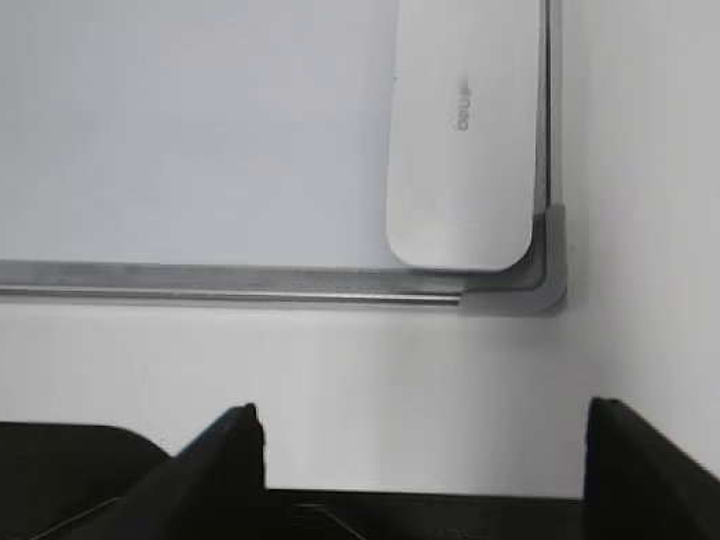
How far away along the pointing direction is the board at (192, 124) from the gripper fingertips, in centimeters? 23.3 centimeters.
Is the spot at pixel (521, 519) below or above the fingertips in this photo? Below.
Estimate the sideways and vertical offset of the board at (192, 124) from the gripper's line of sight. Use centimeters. 10.4 centimeters left and 1.8 centimeters up.
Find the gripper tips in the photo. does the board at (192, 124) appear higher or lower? Higher.
